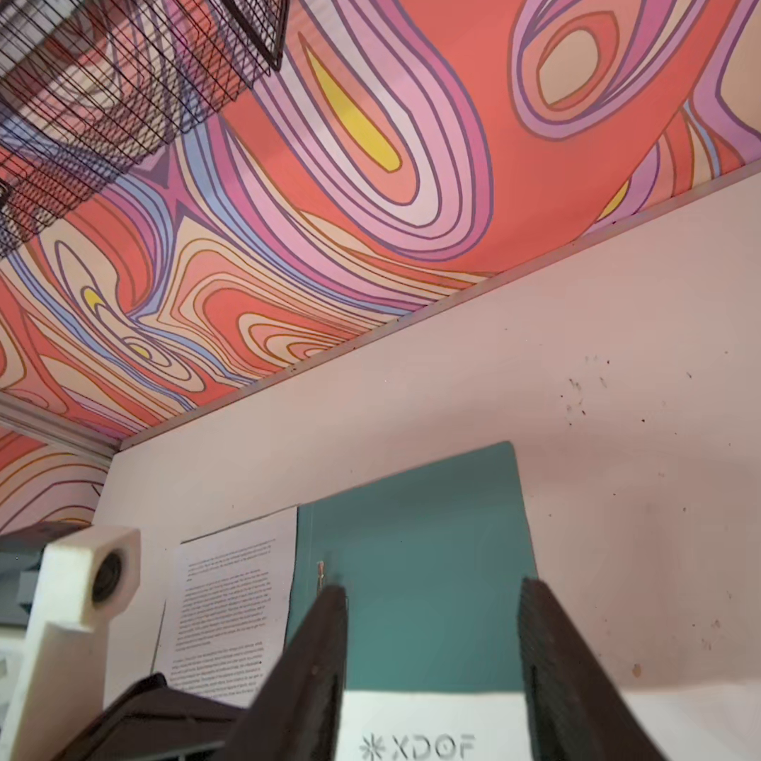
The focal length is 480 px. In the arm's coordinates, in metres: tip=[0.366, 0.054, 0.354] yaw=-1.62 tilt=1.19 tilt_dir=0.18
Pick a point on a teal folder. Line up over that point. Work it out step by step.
Teal folder: at (420, 540)
Spot straight below the gripper: (661, 698)
Error right in the picture ≈ -0.190 m
Error up in the picture ≈ 0.128 m
Picture right, in the arm's axes = (cos(yaw), sin(yaw)) = (cos(-1.62), sin(-1.62)) = (-0.049, -0.999)
Picture up, in the arm's axes = (-sin(yaw), cos(yaw)) = (0.999, -0.049)
Move = error right * picture right + error up * picture up = -0.190 * (-0.049, -0.999) + 0.128 * (0.999, -0.049) = (0.137, 0.184) m
New position = tip + move = (0.366, 0.054) + (0.137, 0.184) = (0.503, 0.238) m
Distance to move = sqrt(0.137^2 + 0.184^2) = 0.229 m
Lined up before moving (within 0.02 m)? 0.229 >= 0.02, so no
